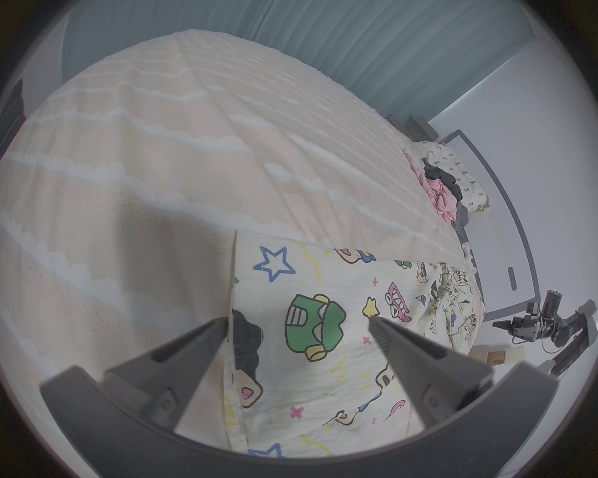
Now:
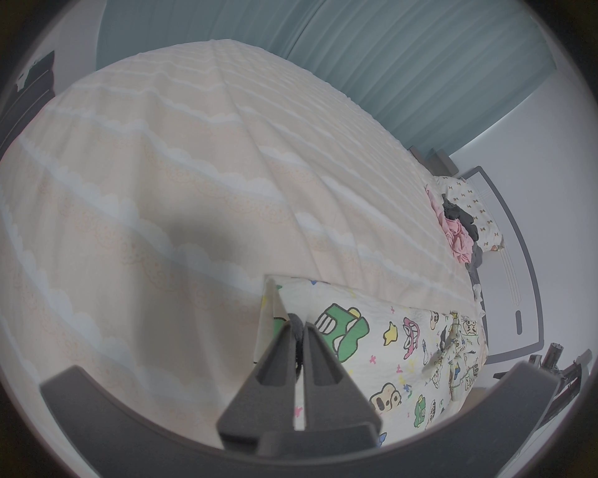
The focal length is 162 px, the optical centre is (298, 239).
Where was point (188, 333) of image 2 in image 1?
[170, 263]
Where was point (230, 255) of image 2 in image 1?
[206, 197]
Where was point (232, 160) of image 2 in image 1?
[203, 127]
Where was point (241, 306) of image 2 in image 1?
[217, 237]
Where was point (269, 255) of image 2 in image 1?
[241, 195]
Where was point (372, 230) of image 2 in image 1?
[344, 180]
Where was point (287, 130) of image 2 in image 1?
[253, 101]
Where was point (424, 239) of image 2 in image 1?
[403, 194]
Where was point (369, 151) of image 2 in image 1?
[340, 116]
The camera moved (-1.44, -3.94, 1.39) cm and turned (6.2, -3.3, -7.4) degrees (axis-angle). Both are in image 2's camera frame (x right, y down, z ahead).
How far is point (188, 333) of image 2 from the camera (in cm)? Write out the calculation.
Match in image 1: (170, 263)
Lens distortion: too large to triangulate
Estimated depth ≈ 7.4 cm
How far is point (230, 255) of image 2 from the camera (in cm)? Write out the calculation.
Match in image 1: (206, 197)
Lens distortion: too large to triangulate
Estimated depth ≈ 10.6 cm
